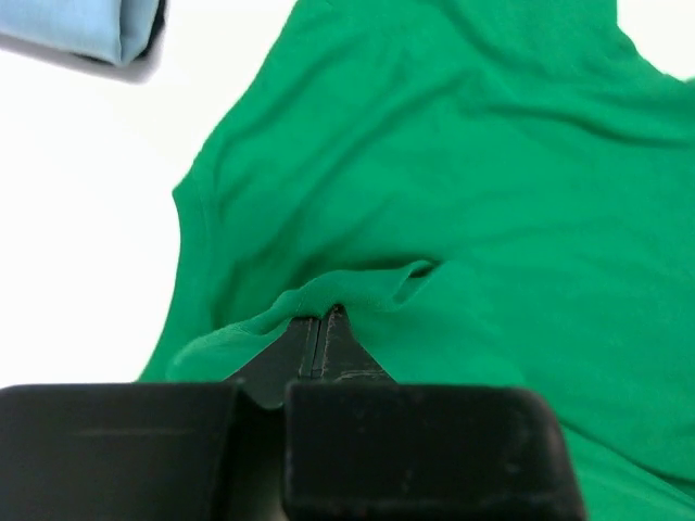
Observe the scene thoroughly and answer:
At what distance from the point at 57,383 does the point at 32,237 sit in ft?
0.310

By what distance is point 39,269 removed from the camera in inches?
10.25

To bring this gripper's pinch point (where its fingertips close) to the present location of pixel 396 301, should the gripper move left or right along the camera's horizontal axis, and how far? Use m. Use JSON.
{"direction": "right", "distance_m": 0.039}

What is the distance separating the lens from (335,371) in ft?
0.280

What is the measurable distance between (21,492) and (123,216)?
253mm

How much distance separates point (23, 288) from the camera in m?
0.262

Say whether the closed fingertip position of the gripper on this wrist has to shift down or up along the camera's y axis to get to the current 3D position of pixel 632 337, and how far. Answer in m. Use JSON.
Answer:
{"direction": "down", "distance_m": 0.028}

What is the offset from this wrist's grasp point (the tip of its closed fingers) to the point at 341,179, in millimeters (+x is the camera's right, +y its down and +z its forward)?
(7, -64, 90)

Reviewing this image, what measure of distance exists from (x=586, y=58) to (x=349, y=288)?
18.6cm

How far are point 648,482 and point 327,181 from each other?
0.277 m

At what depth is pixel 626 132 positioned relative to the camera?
0.243 meters

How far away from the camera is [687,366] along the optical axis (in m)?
0.265

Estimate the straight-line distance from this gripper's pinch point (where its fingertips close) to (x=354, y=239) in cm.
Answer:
10.2

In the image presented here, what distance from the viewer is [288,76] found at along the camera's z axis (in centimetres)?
22.9

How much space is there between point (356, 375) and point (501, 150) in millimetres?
208

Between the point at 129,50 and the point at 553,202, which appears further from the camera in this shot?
the point at 553,202

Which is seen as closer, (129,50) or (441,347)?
(129,50)

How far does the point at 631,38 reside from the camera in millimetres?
236

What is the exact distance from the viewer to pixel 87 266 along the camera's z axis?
0.852 ft

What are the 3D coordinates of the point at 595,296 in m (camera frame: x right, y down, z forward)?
(0.158, 0.020, 0.260)

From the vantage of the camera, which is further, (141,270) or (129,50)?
(141,270)

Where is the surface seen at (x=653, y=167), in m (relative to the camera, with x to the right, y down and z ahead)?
(0.185, -0.057, 0.249)

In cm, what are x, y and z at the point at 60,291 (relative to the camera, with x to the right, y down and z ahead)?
(-17.4, 1.7, 26.3)

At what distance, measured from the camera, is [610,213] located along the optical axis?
0.254 metres

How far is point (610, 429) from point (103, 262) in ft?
1.097
